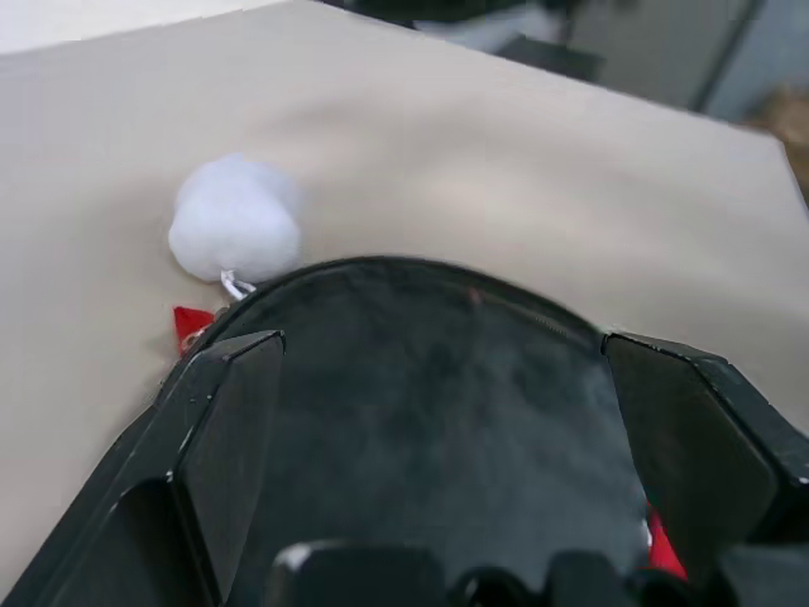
Prompt: Could a parallel gripper set to 3 centimetres close around the white fluffy pompom? (Y/N)
Response: N

